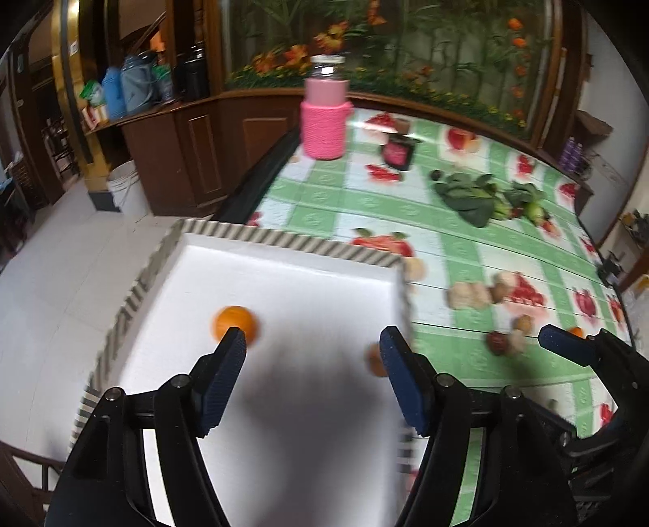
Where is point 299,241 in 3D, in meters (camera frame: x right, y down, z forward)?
(-0.012, -0.022, 0.228)

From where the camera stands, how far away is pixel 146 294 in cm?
18.4

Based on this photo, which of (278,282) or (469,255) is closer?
(278,282)

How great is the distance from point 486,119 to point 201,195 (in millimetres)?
1719

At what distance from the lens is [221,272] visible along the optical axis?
23.0 cm

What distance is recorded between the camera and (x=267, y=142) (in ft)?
4.001

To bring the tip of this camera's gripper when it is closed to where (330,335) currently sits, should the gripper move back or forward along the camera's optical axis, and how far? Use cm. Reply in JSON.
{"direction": "forward", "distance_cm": 6.9}

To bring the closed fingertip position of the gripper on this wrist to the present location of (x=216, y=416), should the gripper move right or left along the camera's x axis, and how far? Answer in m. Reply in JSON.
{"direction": "left", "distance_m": 0.033}

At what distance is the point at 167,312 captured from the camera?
0.637ft

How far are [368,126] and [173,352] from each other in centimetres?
55.3

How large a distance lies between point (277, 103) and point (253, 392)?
1263mm

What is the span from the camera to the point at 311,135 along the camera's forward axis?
383 mm

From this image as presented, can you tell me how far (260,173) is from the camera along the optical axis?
0.366 m

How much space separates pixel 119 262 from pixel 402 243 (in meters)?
1.581

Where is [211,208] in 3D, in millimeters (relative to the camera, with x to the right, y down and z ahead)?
(-648, -369, 1480)

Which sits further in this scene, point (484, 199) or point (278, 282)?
point (484, 199)

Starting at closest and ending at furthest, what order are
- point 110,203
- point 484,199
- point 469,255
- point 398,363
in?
point 398,363
point 469,255
point 484,199
point 110,203

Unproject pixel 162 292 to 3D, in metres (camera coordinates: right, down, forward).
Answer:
(-0.142, 0.025, 0.206)

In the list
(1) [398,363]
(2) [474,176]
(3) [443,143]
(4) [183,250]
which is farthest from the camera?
(3) [443,143]

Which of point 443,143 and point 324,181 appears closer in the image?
point 324,181

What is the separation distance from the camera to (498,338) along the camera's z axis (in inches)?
7.27

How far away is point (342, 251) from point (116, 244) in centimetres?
172.8

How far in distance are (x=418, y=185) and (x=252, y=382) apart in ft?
1.231

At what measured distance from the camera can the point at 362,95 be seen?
0.949 m

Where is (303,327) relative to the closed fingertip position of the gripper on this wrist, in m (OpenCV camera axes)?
(-0.007, 0.016, 0.072)

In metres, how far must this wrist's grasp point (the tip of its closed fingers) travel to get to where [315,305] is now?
0.087

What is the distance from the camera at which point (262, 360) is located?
18.1cm
